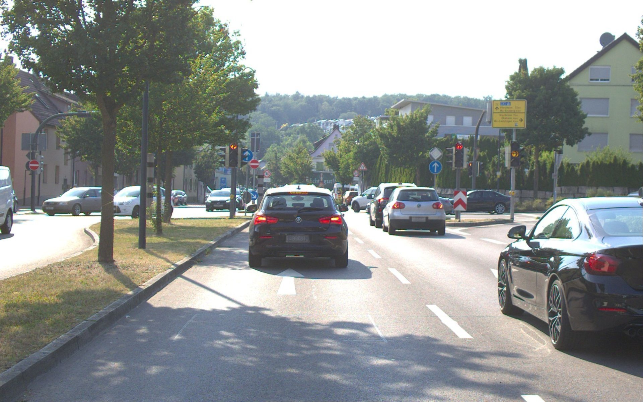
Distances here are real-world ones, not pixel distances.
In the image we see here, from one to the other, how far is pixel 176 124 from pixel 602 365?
71.3 feet

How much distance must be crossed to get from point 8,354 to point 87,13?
28.1 ft

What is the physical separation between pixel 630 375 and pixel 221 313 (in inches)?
221

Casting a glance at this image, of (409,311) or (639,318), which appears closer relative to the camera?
(639,318)

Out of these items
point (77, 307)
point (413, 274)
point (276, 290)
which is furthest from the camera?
point (413, 274)

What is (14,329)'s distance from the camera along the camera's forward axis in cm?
1072

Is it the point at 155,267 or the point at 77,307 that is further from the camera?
the point at 155,267

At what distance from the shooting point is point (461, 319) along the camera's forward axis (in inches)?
507

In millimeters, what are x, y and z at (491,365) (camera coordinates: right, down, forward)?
(1445, 1404, 9643)

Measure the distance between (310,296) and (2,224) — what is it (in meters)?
18.2

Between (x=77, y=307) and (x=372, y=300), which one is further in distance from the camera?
(x=372, y=300)

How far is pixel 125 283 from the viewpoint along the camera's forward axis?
1520cm

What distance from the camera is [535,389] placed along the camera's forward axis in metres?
8.59

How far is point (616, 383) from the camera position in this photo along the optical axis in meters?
8.90

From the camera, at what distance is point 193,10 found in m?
17.1

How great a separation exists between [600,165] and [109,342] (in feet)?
231

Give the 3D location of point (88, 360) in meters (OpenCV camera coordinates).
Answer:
(-1.97, 1.39, 9.83)

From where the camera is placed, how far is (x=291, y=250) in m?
19.6

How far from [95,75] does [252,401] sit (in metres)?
9.90

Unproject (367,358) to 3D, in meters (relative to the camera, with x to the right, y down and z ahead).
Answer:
(0.42, 1.40, 9.99)

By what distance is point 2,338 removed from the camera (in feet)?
33.2

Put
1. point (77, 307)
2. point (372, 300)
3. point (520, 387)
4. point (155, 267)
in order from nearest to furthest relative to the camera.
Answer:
point (520, 387)
point (77, 307)
point (372, 300)
point (155, 267)

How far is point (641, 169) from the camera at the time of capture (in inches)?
3086
